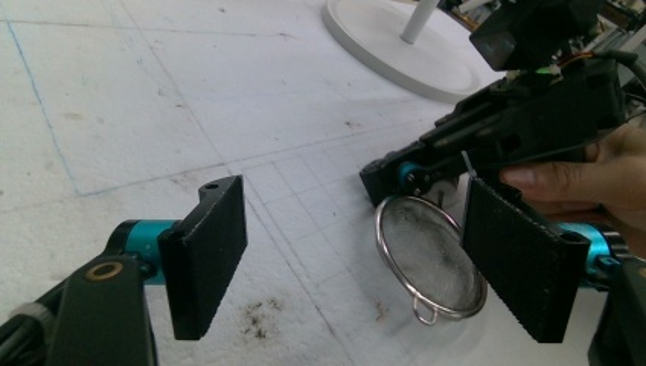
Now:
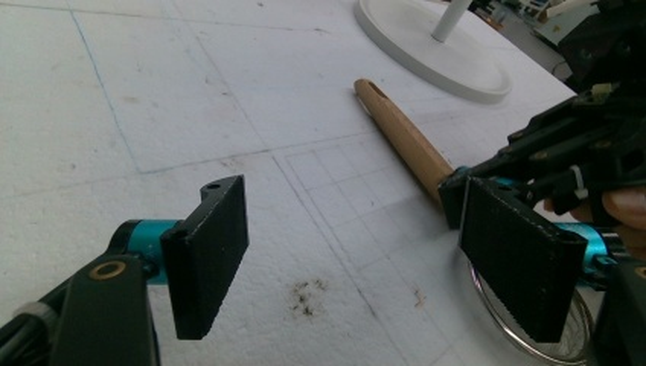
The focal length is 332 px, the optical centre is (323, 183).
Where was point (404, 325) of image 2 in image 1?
[364, 341]
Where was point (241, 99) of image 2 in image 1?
[196, 111]
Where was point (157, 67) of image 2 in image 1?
[105, 80]
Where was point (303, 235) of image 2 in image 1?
[259, 252]
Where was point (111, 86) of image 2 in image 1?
[51, 102]
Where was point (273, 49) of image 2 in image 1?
[234, 56]
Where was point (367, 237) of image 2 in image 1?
[328, 250]
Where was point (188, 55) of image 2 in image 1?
[140, 66]
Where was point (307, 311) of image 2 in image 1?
[259, 334]
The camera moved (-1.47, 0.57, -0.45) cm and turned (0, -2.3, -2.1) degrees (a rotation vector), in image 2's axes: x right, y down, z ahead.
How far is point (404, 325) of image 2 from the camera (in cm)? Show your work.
In image 1: (364, 341)
Lens distortion: small
Corrected for the turn = (364, 341) rotated by (0, 2.3, 2.1) degrees = (372, 344)
Disparity in x = 372 − 404 = -32 px
Pixels from centre = 372 − 323 = 49 px
Depth = (focal length × move right − pixels from centre × move ahead) ÷ disparity = (332 × (-1.47) − 49 × (-0.45)) ÷ (-32) = (-488.04 − (-22.05)) ÷ (-32) = -465.99 ÷ (-32) = 14.6 cm
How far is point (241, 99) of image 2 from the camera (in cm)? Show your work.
In image 1: (196, 111)
Lens distortion: small
Corrected for the turn = (196, 111) rotated by (0, 2.3, 2.1) degrees = (214, 108)
Disparity in x = 214 − 241 = -27 px
Pixels from centre = 214 − 323 = -109 px
Depth = (focal length × move right − pixels from centre × move ahead) ÷ disparity = (332 × (-1.47) − (-109) × (-0.45)) ÷ (-27) = (-488.04 − 49.05) ÷ (-27) = -537.09 ÷ (-27) = 19.9 cm
